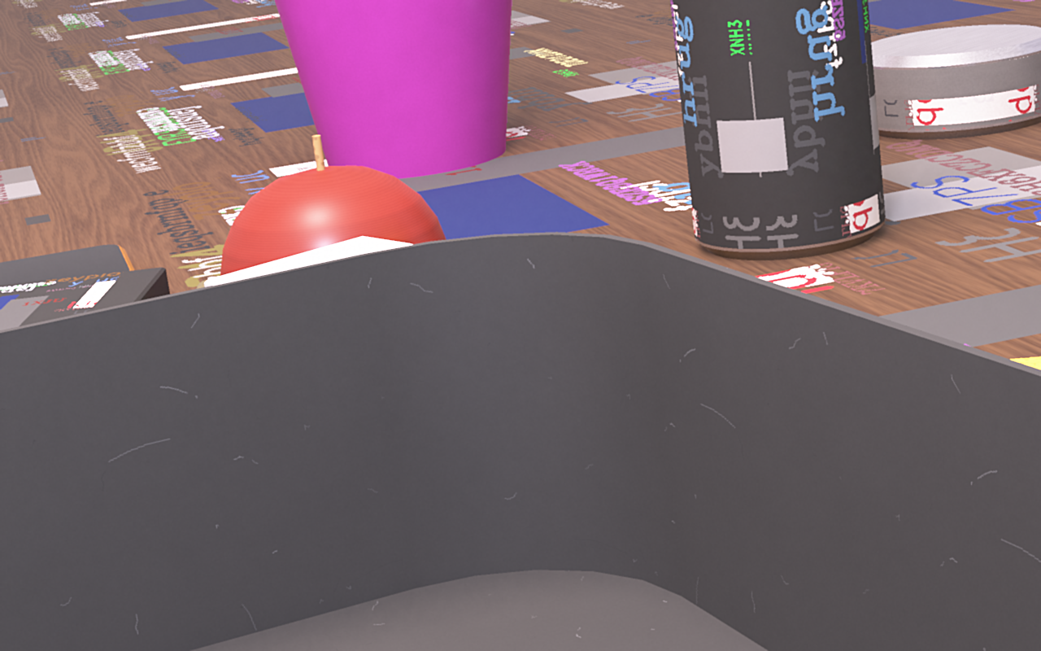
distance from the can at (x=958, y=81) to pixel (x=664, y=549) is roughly 48.3 centimeters
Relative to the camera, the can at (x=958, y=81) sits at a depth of 88.0 centimeters.
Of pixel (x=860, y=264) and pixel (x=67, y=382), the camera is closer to pixel (x=67, y=382).
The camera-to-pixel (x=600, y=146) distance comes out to 97.2 centimeters.
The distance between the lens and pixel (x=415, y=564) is 46.4 centimeters.
